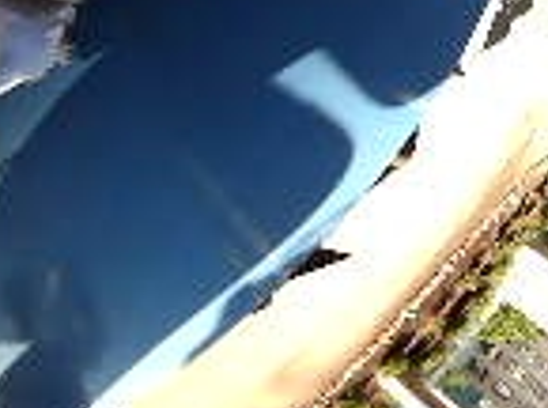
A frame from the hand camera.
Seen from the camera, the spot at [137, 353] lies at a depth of 20.2 centimetres.
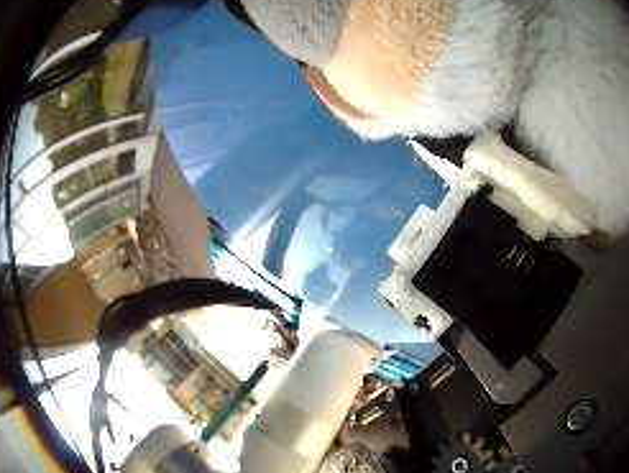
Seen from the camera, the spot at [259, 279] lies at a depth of 32.7 centimetres.
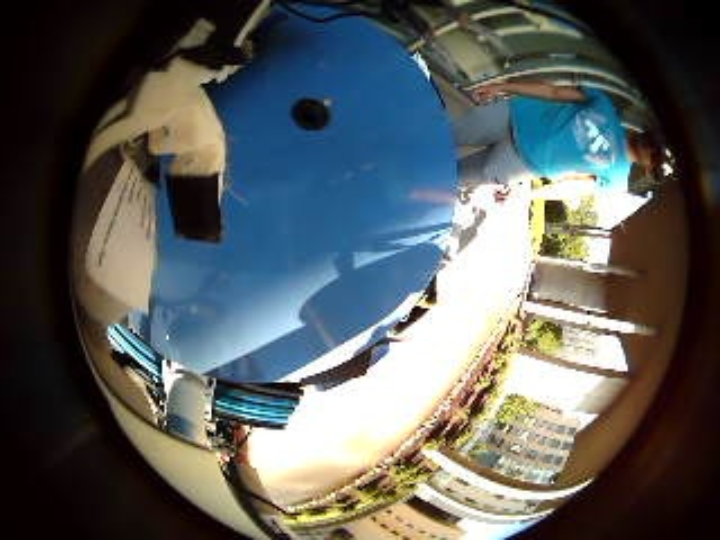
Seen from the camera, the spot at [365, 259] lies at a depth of 36.2 centimetres.
